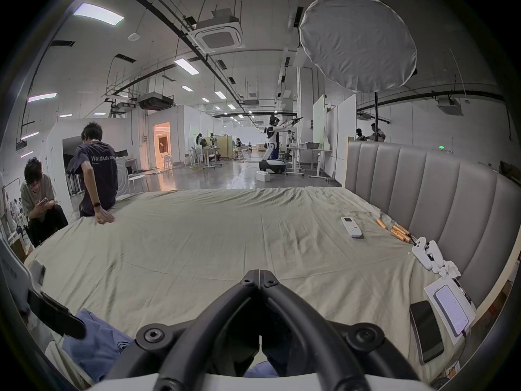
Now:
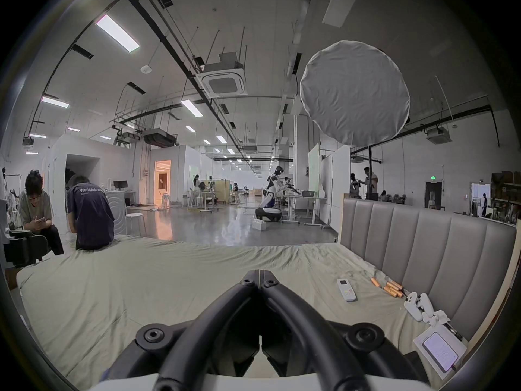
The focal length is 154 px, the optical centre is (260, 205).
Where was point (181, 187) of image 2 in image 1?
[182, 147]
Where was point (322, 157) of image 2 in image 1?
[327, 109]
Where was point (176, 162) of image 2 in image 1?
[175, 123]
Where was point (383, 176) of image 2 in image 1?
[391, 136]
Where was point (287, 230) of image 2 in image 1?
[291, 182]
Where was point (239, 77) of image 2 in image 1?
[235, 30]
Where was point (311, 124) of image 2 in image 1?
[316, 77]
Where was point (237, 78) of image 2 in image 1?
[234, 31]
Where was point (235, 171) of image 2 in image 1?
[237, 128]
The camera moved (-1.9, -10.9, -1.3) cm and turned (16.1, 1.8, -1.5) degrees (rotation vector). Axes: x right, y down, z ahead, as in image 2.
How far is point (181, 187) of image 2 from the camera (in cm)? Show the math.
In image 1: (182, 147)
Lens distortion: too large to triangulate
Estimated depth: about 655.8 cm
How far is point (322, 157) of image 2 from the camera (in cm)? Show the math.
In image 1: (327, 109)
Lens distortion: too large to triangulate
Estimated depth: about 405.0 cm
